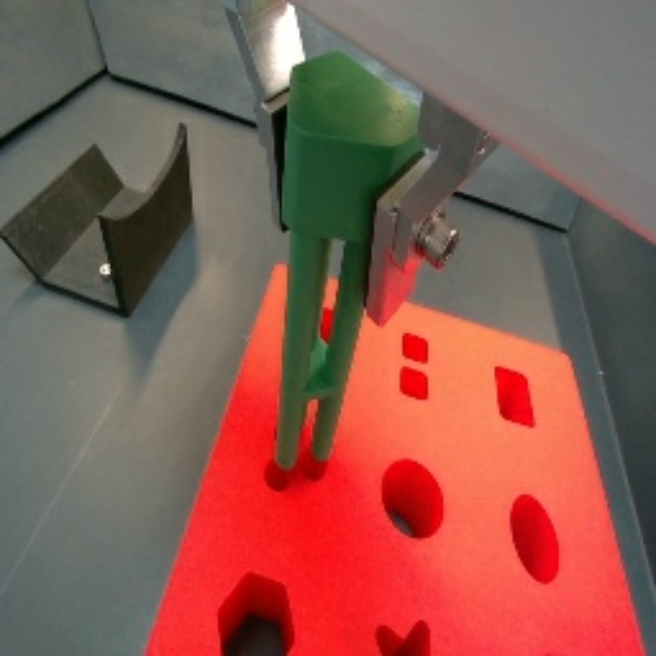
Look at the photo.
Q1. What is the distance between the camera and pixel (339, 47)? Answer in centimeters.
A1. approximately 51.4 cm

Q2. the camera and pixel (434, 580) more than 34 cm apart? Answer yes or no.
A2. no

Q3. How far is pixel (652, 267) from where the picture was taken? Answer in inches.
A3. approximately 13.8 in

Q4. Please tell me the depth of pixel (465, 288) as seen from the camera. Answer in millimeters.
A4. approximately 405 mm

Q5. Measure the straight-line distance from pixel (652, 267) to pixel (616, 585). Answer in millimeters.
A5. approximately 243 mm

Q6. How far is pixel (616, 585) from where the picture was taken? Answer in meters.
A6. approximately 0.210 m

